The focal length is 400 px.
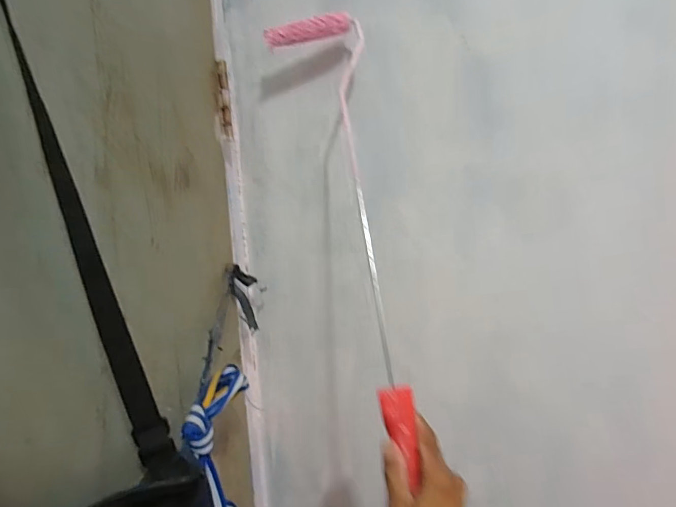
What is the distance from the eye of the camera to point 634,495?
50.4 cm

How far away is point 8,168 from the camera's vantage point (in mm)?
287

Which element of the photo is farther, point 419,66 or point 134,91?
point 419,66

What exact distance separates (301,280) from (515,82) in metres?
0.40

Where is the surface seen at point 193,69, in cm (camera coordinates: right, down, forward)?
(-16.9, -21.8, 50.4)

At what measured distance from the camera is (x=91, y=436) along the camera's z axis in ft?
1.08

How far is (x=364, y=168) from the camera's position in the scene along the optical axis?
57.3 cm

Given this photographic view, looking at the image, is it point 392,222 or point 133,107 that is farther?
point 392,222

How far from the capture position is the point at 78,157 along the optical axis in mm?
332

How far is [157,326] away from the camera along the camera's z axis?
41.5 cm

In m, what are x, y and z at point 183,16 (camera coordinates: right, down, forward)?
(-0.172, -0.267, 0.484)

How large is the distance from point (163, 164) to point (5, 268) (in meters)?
0.19

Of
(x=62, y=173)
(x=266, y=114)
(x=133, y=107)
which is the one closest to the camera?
(x=62, y=173)

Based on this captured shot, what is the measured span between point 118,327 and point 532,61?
535mm

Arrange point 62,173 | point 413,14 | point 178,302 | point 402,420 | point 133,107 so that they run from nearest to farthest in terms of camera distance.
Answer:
point 62,173 → point 402,420 → point 133,107 → point 178,302 → point 413,14

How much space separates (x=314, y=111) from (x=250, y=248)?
0.735ft

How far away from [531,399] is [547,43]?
0.49m

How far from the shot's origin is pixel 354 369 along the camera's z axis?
60.7 centimetres

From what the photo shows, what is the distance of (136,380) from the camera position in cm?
32.3

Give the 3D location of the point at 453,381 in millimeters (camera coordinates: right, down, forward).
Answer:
(182, 201, 607)

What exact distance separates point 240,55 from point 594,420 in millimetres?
733

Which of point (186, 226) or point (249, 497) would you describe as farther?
point (249, 497)

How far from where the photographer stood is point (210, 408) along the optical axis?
431 mm
